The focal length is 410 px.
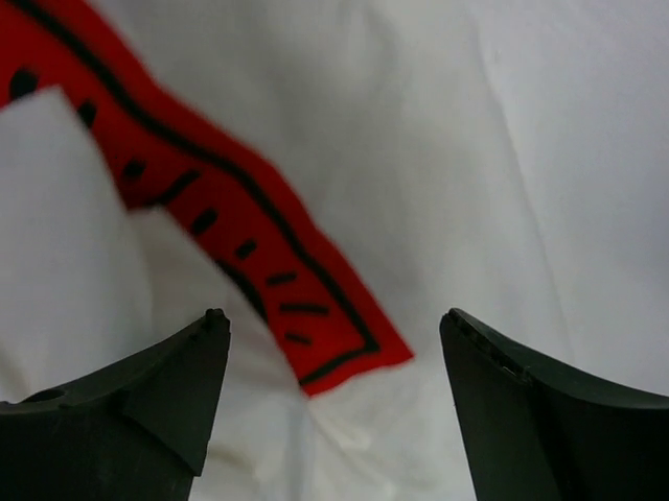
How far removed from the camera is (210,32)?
14.8 centimetres

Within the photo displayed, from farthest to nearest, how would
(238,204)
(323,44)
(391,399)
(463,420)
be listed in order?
(391,399)
(238,204)
(323,44)
(463,420)

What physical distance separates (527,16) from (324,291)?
142mm

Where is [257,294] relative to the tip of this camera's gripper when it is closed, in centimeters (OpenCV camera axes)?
(-3.7, -0.3, 4.9)

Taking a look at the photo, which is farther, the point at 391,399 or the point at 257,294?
the point at 391,399

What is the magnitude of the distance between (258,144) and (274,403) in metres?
0.128

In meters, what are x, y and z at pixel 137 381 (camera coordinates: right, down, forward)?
(-0.041, 0.026, 0.083)

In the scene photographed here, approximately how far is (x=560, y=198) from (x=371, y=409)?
0.473 ft

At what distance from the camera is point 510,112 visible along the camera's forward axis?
170 millimetres

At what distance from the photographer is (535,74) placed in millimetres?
165

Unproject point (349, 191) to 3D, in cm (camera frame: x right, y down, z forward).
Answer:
(0.4, -2.7, 17.9)

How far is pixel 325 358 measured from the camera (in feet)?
0.694

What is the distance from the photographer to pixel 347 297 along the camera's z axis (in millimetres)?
201

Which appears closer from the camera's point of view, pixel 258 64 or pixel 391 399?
pixel 258 64

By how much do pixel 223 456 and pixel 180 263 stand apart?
9.8cm

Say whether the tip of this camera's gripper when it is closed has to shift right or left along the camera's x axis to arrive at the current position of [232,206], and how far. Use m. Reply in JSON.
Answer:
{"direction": "left", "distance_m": 0.045}

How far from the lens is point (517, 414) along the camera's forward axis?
0.086m

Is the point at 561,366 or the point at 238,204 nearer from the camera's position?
the point at 561,366

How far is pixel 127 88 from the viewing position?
153 mm

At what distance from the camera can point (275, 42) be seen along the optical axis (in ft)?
0.509

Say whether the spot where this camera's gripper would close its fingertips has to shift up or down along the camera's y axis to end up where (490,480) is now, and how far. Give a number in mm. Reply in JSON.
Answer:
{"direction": "down", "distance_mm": 34}

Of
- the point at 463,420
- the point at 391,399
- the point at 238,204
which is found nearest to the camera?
the point at 463,420

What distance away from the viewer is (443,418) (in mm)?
233

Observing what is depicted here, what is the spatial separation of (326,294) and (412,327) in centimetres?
4.7

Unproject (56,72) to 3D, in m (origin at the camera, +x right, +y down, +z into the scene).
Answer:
(-0.101, -0.065, 0.145)

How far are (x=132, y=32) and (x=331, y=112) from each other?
78 mm

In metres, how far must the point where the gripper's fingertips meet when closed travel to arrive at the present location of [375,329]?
0.065
